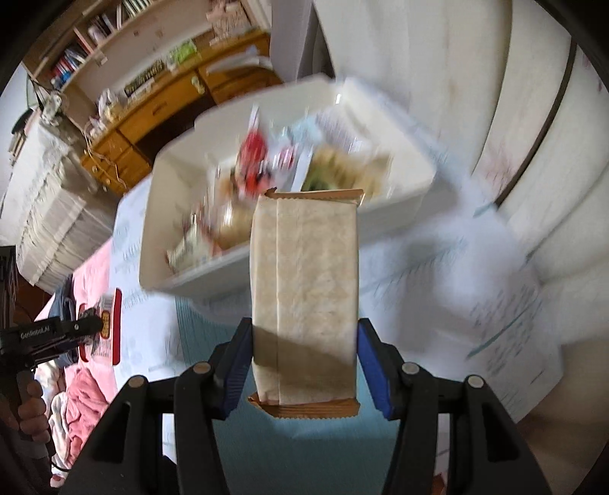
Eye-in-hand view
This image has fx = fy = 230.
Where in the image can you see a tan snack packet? (305, 301)
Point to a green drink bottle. The camera can't see the green drink bottle from here.
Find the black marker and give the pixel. I'd need a view that shows the black marker, and this one doesn't.
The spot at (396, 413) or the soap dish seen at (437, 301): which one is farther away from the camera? I can't tell, because I don't see any soap dish.
